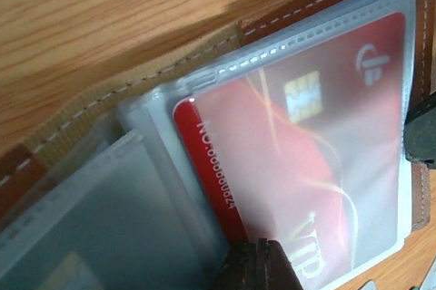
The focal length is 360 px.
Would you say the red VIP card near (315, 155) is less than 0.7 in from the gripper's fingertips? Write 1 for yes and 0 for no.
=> 0
